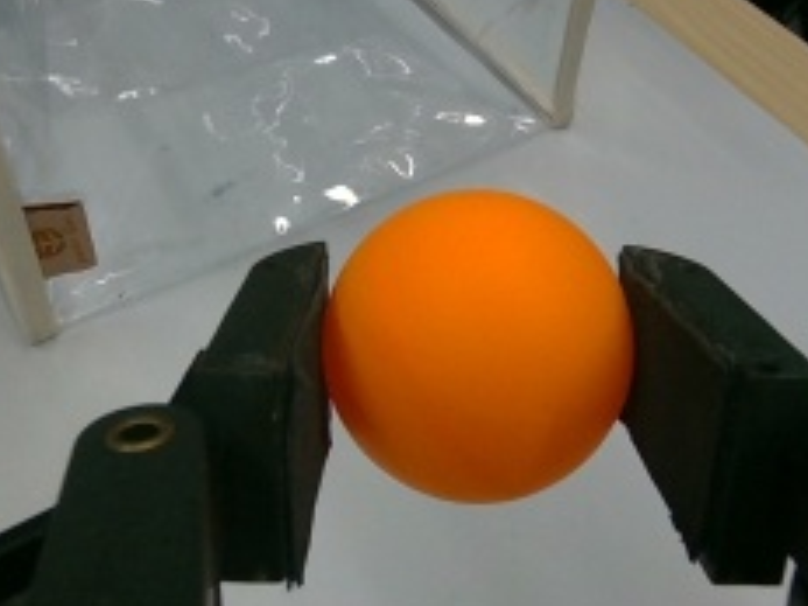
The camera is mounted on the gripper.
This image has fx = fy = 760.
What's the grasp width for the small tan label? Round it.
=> 0.02 metres
